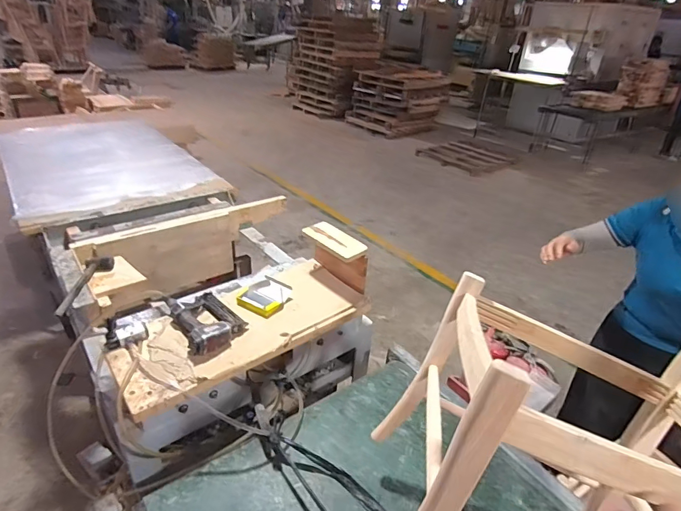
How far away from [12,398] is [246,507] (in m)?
1.94

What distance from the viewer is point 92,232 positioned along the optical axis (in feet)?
5.77

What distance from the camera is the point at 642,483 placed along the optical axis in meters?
0.47

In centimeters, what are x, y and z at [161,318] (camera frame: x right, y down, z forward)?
(-53.5, 18.7, 123.6)

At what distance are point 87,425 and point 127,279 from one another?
0.97m

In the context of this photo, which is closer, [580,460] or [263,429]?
[580,460]

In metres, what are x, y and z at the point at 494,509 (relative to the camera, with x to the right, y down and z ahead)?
(0.361, 0.597, 0.973)

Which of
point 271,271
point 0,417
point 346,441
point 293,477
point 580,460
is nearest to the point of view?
point 580,460

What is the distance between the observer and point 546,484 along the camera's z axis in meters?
1.04

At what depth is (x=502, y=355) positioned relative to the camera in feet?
5.60

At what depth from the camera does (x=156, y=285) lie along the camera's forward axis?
6.032 feet

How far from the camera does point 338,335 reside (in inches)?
57.31

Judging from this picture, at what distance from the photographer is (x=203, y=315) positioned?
4.116 ft

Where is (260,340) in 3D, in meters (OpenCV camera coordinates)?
(-0.229, 0.242, 1.182)

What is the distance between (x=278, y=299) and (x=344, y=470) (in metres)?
0.53

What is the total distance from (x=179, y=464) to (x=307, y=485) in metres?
0.46

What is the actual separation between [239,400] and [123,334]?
1.255ft

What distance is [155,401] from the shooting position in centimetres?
99.3

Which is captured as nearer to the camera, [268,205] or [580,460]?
[580,460]

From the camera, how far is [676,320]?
3.981 ft

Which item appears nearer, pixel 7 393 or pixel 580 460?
pixel 580 460

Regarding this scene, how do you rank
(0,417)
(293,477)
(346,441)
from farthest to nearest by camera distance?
1. (0,417)
2. (346,441)
3. (293,477)

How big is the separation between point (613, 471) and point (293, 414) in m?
0.86
